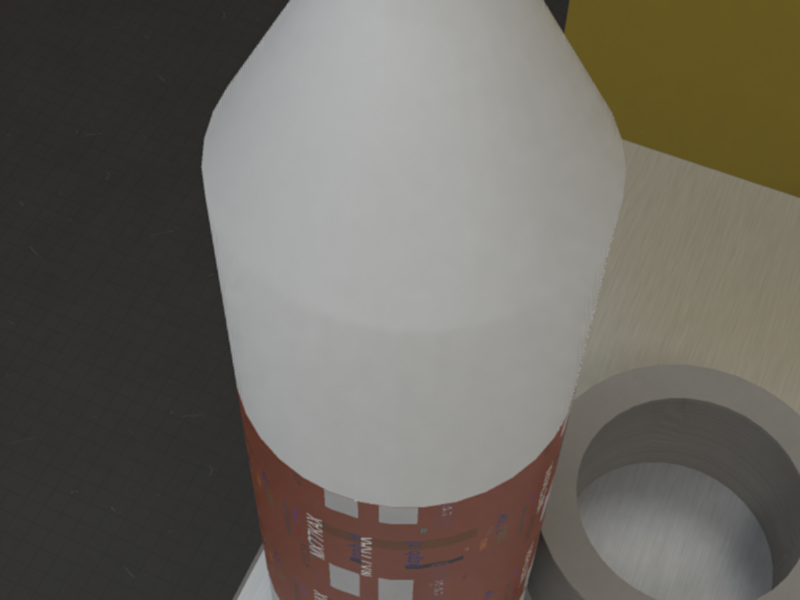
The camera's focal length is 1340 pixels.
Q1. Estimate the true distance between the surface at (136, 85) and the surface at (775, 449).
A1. 111.2 cm

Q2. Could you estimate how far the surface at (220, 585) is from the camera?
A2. 113.2 cm

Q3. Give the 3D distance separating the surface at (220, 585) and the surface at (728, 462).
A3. 72.6 cm

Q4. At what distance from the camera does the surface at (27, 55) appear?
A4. 147.0 cm

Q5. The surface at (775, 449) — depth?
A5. 45.5 cm

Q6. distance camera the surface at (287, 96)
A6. 24.6 cm

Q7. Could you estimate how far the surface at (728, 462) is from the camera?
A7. 48.3 cm

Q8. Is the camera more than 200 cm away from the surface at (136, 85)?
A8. nope

